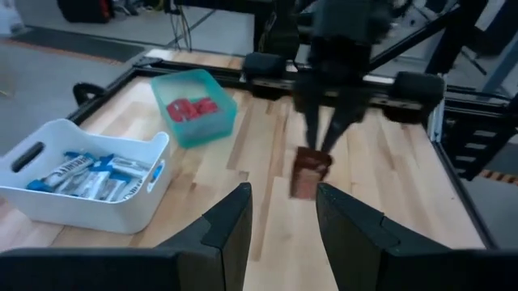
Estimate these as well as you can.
Please say whether the dark brown-red candy bar at 313,161 lies to the right of the robot's hand. Answer: Yes.
Depth to the white handled bin at 121,217, please. Report lengths in inches. Answer: 12.7
What forward advance puts the fingertips level with the dark brown-red candy bar at 313,161 (inches)? Answer: 4.7
As the gripper's camera sees it, which way, up or down, to aim at the white handled bin at 121,217? Answer: down
Do I correct left or right to get aligned with the white handled bin at 121,217? Answer: left
